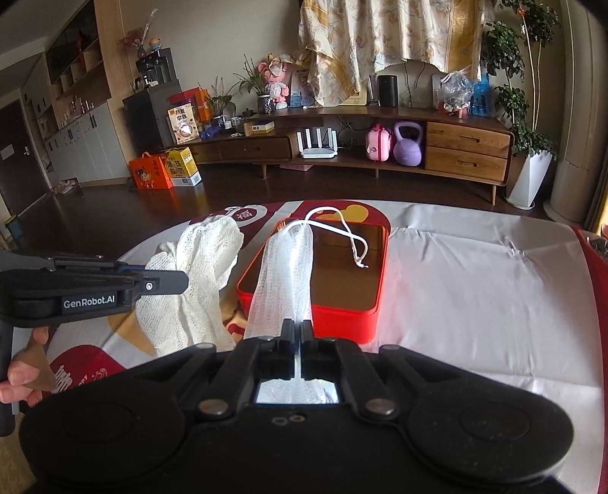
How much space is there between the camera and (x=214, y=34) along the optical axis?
159.2 centimetres

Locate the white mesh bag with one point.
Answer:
(289,266)

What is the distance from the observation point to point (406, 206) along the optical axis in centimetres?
56.4

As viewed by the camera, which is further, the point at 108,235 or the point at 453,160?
the point at 108,235

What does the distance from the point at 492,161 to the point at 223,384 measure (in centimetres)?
167.8

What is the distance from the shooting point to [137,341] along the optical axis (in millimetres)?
375

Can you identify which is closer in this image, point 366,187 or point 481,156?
point 481,156

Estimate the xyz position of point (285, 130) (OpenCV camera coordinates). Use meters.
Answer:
(-0.083, -0.842, 1.714)

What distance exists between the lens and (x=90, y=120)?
2212 mm

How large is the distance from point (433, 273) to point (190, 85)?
245.7 cm

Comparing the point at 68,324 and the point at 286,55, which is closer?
the point at 68,324

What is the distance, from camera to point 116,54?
1789mm

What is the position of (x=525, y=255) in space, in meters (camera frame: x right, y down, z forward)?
(0.412, -0.007, 0.392)

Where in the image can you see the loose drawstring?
(355, 239)

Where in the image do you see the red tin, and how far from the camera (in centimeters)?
(342, 315), 30.6 centimeters

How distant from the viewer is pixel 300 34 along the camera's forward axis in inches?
51.71

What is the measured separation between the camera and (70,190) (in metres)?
3.248

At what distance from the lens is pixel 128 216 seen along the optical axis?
1.935 meters

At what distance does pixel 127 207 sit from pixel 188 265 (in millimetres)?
2379

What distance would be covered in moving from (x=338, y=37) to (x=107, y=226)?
7.022ft
